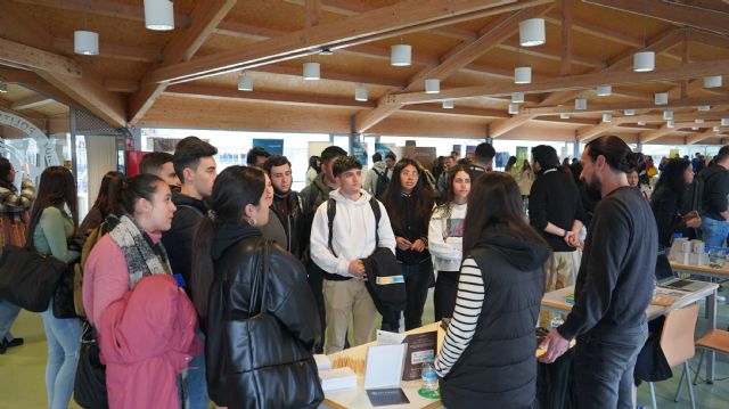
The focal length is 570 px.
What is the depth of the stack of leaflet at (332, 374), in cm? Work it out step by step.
Edges: (318, 374), (355, 374)
Physical size ≈ 14.7 cm
Size in pixels = 355 - 318 = 37 px
Distance = focal length * physical size / size in pixels = 570 * 14.7 / 37 = 226.5 cm
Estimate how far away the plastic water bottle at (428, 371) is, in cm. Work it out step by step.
Edges: (427, 352), (431, 390)
Physical size ≈ 14.8 cm
Size in pixels = sqrt((431 - 427)^2 + (390 - 352)^2) = 38 px
Distance = focal length * physical size / size in pixels = 570 * 14.8 / 38 = 222.0 cm
